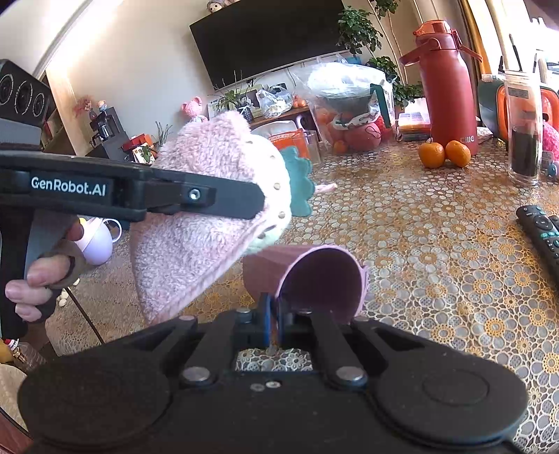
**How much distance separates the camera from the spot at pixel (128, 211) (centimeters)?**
7.8 cm from the camera.

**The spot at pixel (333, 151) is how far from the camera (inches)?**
Depth: 23.6 in.

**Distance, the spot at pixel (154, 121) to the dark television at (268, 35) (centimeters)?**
I get 140.4 cm.

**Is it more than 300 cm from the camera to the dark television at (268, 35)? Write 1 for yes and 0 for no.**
0

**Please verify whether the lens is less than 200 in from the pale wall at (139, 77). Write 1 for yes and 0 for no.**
1

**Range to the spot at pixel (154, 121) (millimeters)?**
Roughly 2232 mm from the viewpoint.

